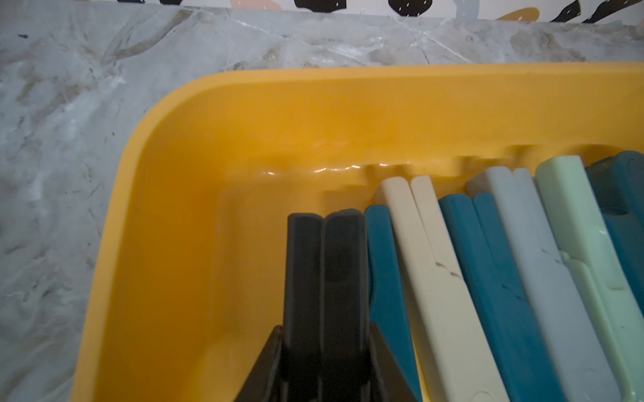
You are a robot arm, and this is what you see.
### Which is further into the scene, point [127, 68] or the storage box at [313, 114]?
It would be point [127, 68].

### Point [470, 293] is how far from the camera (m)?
Estimated at 0.128 m.

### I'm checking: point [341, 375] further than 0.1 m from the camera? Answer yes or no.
no

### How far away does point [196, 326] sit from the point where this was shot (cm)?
It's roughly 12.8 cm from the lens.

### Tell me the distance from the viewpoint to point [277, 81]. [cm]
Estimated at 10.7 cm.

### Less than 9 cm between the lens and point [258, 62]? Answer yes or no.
no

